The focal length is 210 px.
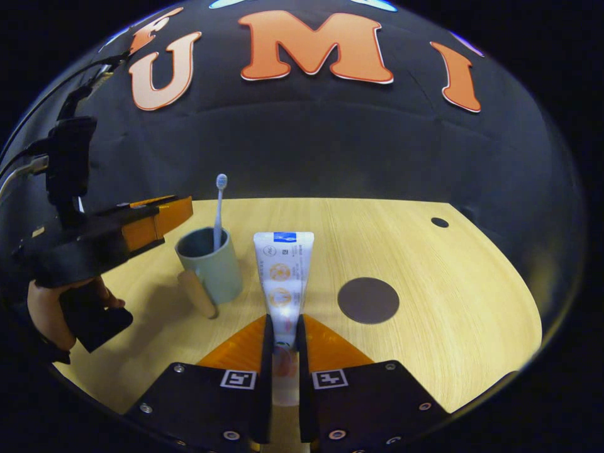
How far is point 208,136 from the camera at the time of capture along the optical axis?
447 mm

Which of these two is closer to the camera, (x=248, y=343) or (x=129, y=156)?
(x=248, y=343)

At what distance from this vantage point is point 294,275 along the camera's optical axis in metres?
0.13

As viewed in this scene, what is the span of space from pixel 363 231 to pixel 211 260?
11.70 inches

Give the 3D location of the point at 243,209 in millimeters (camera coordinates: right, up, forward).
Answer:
(-146, 49, 491)

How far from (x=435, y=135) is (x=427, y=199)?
0.22m

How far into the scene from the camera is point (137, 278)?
248mm

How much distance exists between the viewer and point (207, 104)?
382 mm

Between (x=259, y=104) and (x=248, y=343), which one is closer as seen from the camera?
(x=248, y=343)

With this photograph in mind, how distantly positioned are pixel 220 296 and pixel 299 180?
1.314 feet

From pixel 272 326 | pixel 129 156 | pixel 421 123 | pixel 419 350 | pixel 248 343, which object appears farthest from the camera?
pixel 129 156

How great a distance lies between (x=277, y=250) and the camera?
0.424 feet

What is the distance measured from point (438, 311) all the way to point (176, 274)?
39.8 cm

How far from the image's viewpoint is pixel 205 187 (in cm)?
55.5

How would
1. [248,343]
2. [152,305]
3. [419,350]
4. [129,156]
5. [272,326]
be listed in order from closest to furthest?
[248,343]
[272,326]
[419,350]
[152,305]
[129,156]

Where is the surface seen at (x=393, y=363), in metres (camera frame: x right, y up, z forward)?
(0.045, -0.071, 0.065)

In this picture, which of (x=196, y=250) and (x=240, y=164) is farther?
(x=240, y=164)

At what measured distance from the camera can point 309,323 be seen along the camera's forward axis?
0.416ft

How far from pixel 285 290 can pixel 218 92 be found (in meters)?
0.52

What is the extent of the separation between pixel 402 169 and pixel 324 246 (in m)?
0.34

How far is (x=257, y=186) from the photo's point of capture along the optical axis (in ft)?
1.79

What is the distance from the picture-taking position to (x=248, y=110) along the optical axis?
401 millimetres

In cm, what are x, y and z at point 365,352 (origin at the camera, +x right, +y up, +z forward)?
(7.3, -15.1, 16.9)
